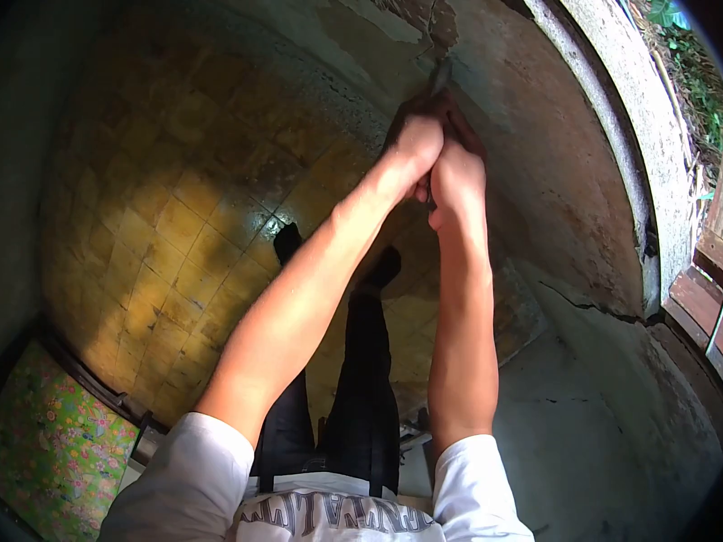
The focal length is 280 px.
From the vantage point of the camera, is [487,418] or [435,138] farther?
[487,418]

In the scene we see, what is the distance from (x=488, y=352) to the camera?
0.267 meters

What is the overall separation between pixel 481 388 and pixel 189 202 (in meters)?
1.092

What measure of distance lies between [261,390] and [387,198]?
0.207 metres

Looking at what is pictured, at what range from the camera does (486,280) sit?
0.246 meters

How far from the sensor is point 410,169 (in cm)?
23.3

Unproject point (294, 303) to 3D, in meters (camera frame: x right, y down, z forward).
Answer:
(-0.057, 0.028, 0.231)

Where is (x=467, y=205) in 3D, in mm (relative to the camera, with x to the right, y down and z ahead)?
(94, -58, 228)

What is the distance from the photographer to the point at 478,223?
23.4 centimetres

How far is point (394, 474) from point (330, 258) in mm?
510

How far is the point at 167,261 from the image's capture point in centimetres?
100.4

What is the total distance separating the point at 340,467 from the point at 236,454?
33.7cm

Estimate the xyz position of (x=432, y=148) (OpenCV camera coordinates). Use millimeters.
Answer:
(65, -111, 229)

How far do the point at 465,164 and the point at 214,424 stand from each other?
30.5 centimetres

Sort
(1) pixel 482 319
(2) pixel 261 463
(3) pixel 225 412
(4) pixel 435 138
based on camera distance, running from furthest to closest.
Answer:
1. (2) pixel 261 463
2. (1) pixel 482 319
3. (4) pixel 435 138
4. (3) pixel 225 412

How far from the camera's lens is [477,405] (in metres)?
0.265

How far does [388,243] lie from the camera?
1110 mm

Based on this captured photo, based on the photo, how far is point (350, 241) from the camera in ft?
0.793

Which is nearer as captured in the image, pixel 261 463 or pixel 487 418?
pixel 487 418

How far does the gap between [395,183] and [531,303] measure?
4.418ft

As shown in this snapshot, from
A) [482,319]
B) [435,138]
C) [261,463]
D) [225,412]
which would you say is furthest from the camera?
[261,463]

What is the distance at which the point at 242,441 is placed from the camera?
18.1cm
